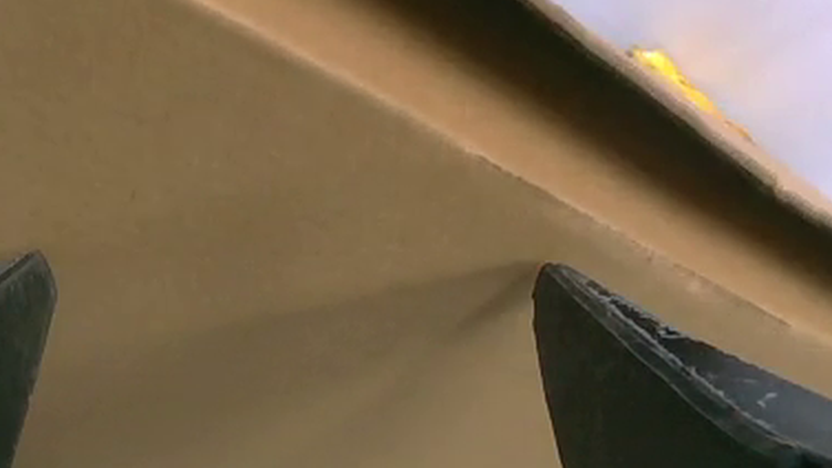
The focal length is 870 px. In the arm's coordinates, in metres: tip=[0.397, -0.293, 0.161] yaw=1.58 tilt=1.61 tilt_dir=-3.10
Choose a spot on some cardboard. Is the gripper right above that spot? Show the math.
Cardboard: at (296, 144)
Spot straight below the gripper: (151, 401)
Offset right in the image ≈ -0.013 m (as if seen from straight overhead; perspective puts the point's pixel right of the landing spot)
Offset up in the image ≈ 0.006 m
Image right, in the arm's axes = (cos(yaw), sin(yaw)) = (cos(1.58), sin(1.58)) = (-0.009, 1.000)
Image up, in the arm's axes = (-sin(yaw), cos(yaw)) = (-1.000, -0.009)
Move = offset right × image right + offset up × image up = -0.013 × (-0.009, 1.000) + 0.006 × (-1.000, -0.009) = (-0.006, -0.013) m
New position = tip + move = (0.397, -0.293) + (-0.006, -0.013) = (0.391, -0.306) m
Length of the move = √((-0.006)² + (-0.013)²) = 0.014 m
Lined up (within 0.02 m)? 0.014 < 0.02, so yes
